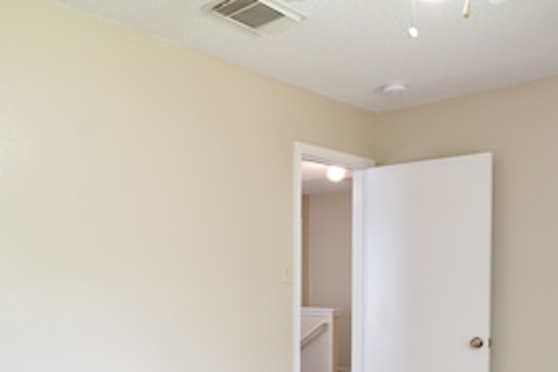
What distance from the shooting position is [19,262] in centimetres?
210

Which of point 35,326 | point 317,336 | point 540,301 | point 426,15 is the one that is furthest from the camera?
point 317,336

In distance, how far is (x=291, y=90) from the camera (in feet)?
11.7

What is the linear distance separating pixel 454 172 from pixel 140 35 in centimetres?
210

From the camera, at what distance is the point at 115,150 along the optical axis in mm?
2530

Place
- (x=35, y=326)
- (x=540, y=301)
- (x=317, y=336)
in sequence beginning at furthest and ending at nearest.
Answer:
(x=317, y=336) > (x=540, y=301) > (x=35, y=326)

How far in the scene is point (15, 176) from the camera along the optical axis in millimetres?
2140

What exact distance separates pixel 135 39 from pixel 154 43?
0.35 ft

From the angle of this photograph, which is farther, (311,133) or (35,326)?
(311,133)

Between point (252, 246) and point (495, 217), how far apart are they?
1548mm

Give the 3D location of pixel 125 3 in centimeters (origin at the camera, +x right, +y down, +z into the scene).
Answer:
(-66, -75, 245)

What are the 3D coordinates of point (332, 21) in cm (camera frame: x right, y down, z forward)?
(20, -69, 274)

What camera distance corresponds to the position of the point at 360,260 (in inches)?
160

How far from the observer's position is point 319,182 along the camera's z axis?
7.34 m

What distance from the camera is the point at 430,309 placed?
3.75 metres

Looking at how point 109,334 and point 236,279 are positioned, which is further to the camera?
point 236,279

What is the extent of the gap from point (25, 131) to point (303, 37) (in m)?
1.39

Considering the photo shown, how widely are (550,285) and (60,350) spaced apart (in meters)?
2.75

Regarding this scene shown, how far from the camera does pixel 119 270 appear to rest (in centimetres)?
246

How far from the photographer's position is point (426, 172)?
3897 millimetres

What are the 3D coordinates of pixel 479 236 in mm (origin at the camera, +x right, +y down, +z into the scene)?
(1146, 330, 3659)

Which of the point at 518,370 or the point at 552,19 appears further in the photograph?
the point at 518,370

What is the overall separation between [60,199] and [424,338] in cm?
251
